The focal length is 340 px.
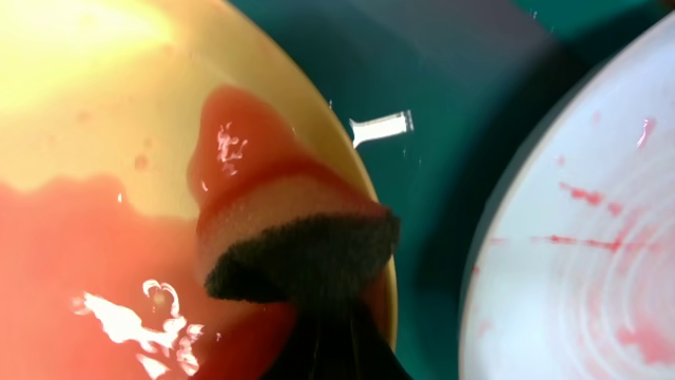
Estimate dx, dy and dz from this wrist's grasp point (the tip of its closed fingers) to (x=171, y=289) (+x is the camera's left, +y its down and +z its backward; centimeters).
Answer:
(4.5, -0.7, 0.0)

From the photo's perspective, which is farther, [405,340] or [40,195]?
[405,340]

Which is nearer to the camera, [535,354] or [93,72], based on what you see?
[93,72]

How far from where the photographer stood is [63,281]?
0.300 feet

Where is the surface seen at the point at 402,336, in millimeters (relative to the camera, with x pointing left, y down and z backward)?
(-22, 48, -111)

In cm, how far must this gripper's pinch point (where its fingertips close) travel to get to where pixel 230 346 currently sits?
3.2

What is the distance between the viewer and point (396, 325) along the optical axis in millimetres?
103

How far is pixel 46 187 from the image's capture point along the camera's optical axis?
0.288 ft

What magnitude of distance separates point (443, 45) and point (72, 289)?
124 millimetres

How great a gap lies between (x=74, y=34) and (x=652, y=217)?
16.9cm

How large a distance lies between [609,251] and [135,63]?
0.147 meters

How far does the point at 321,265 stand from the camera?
0.283ft

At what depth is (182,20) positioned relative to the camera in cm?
8.5

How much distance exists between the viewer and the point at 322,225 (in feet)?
0.278

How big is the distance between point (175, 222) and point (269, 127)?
0.037m

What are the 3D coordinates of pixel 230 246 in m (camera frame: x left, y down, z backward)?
(0.027, 0.015, -0.088)

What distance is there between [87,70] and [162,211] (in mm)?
40

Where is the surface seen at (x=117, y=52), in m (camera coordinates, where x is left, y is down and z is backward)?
(0.054, -0.034, -0.085)

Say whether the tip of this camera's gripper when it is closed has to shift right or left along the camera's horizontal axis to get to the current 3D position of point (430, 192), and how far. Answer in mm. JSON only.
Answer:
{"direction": "right", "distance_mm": 30}

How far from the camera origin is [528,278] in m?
0.103

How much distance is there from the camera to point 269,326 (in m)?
0.097

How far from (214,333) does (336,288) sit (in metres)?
0.040

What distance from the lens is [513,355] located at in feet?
0.358
